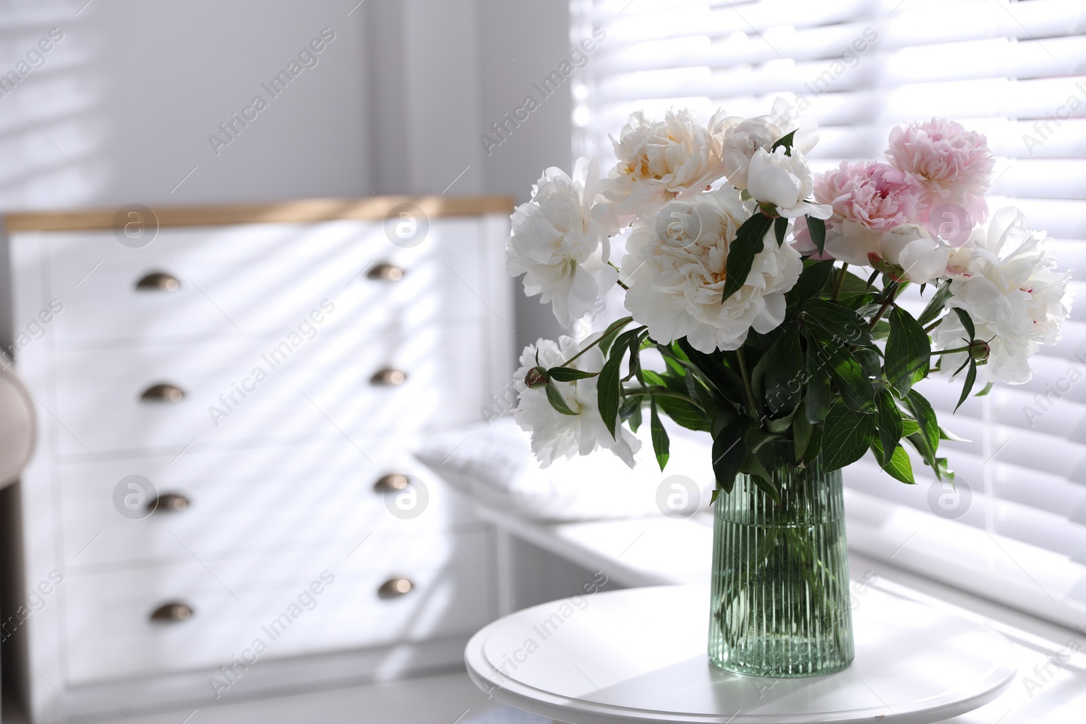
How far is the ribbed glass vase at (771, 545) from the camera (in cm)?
245.9
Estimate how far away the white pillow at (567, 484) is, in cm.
337.4
